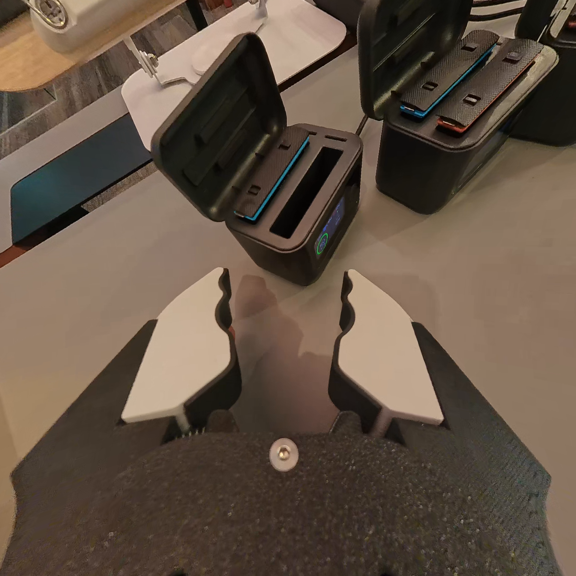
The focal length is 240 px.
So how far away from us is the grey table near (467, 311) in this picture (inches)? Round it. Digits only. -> 5
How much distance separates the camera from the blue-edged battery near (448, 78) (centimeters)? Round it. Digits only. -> 11
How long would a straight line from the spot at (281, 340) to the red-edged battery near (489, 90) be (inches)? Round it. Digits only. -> 6
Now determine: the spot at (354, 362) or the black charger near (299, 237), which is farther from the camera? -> black charger near (299, 237)
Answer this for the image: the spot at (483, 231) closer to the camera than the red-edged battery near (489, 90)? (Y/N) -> N.
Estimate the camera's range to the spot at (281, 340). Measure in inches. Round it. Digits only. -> 6
